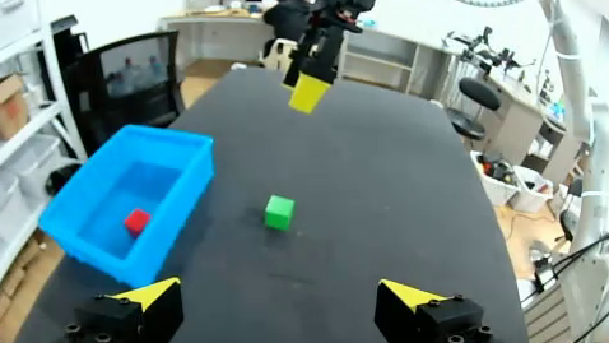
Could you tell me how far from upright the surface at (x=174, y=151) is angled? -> 0 deg.
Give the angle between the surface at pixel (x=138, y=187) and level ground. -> 2 deg.
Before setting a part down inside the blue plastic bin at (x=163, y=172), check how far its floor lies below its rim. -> 0.069 m.
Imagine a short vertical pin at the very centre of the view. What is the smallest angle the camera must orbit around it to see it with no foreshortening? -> 39 deg.
